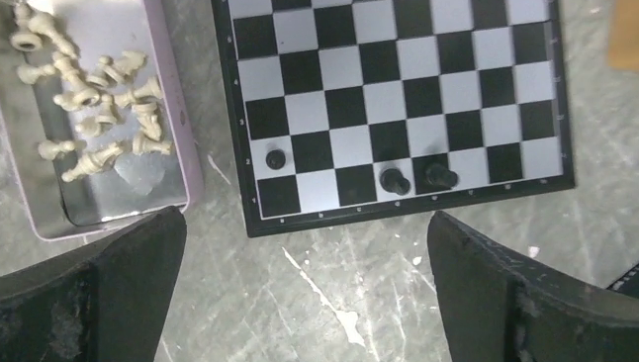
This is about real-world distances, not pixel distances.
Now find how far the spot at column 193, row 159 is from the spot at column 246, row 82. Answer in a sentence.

The 3D distance between the spot at column 246, row 82 and the spot at column 193, row 159 comes to 0.074 m.

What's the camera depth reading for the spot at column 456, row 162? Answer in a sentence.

In this image, the depth of the spot at column 456, row 162 is roughly 0.351 m.

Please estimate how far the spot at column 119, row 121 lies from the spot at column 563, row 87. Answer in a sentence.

The estimated distance from the spot at column 563, row 87 to the spot at column 119, row 121 is 0.368 m.

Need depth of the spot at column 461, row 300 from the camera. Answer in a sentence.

The camera is separated from the spot at column 461, row 300 by 0.115 m.

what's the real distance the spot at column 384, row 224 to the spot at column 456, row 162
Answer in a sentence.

distance from the spot at column 384, row 224 to the spot at column 456, row 162 is roughly 0.080 m

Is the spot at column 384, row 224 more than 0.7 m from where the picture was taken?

No.

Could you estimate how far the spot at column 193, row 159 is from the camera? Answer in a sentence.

The spot at column 193, row 159 appears at a camera distance of 0.340 m.

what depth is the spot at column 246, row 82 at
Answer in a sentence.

The spot at column 246, row 82 has a depth from the camera of 0.335 m.

